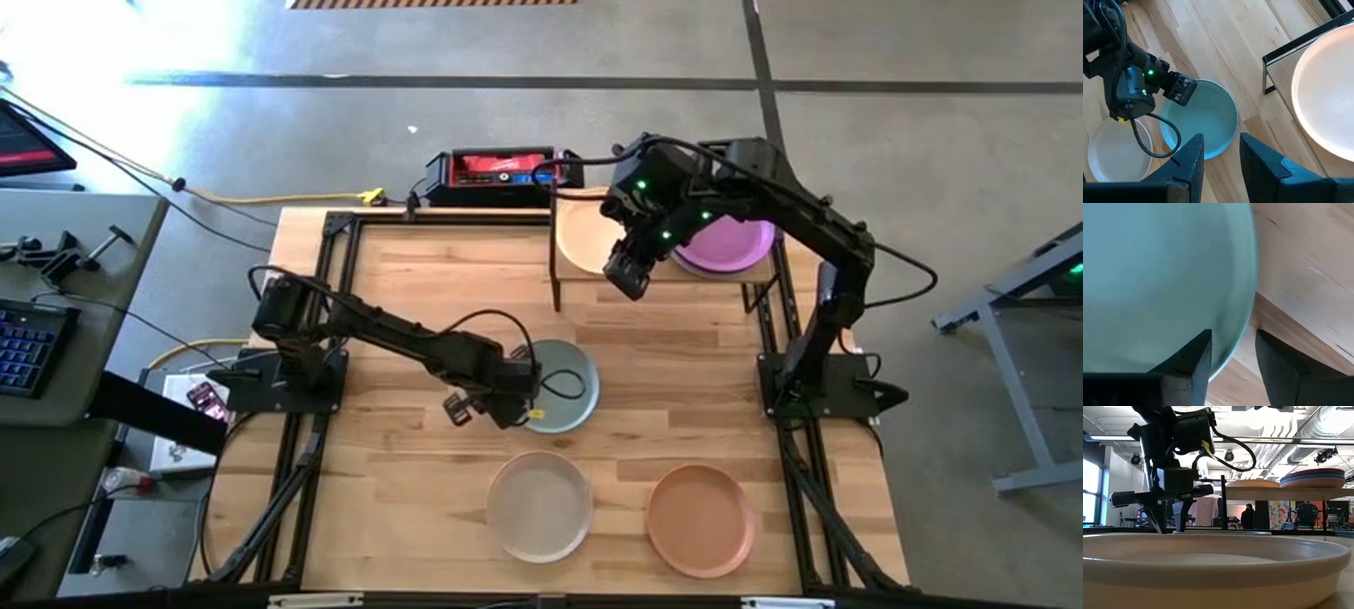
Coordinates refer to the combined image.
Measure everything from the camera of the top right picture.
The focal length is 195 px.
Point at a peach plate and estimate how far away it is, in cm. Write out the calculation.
Pixel: (1344, 95)
Endpoints: (1341, 26), (1341, 157)
Apparent size = 157 - 26 = 131 px
True size ≈ 17.7 cm
Distance = focal length * true size / apparent size = 195 * 17.7 / 131 = 26.3 cm
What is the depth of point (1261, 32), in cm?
46.0
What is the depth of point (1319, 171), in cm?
39.6
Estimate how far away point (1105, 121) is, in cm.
52.4
